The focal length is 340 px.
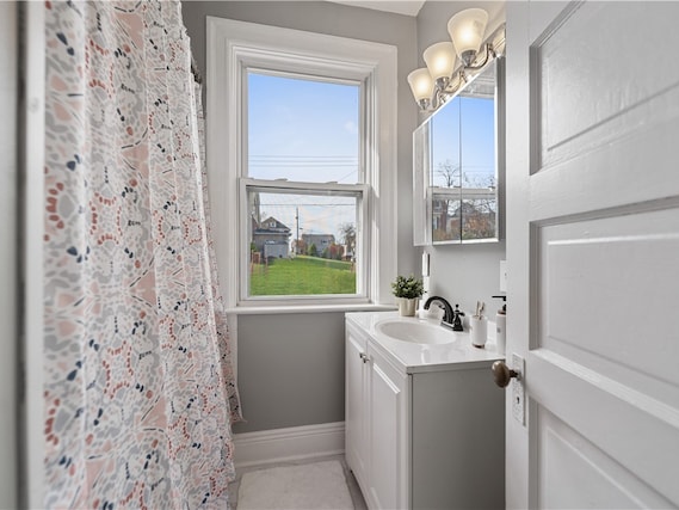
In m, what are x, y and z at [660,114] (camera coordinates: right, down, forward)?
(0.41, -0.18, 0.41)

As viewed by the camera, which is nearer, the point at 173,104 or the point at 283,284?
the point at 173,104

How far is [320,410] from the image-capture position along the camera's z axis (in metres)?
1.99

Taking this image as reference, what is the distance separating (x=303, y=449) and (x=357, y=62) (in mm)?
2315

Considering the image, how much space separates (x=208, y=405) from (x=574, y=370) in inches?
43.6

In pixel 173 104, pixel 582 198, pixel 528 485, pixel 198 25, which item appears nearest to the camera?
pixel 582 198

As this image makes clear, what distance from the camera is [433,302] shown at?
1.76m

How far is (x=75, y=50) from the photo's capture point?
51 cm

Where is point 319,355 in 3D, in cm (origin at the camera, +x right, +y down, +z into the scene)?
(-12, 59, 198)

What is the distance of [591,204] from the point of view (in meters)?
0.52

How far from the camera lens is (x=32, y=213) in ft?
1.59

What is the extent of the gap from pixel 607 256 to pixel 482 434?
82 cm

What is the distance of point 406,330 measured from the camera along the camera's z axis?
1664mm

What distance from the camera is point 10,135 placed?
0.48 m

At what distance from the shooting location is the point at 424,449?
1.05 metres

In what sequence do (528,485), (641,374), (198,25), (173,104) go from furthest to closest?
(198,25), (173,104), (528,485), (641,374)

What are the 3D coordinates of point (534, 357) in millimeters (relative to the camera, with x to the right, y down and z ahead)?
(401, 212, 679)

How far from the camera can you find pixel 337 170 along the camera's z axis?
2.14m

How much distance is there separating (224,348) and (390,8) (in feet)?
7.21

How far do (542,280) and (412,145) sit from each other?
158 cm

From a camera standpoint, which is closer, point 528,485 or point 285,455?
point 528,485

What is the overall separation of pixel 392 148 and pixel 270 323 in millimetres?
1280

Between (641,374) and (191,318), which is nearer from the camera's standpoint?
(641,374)
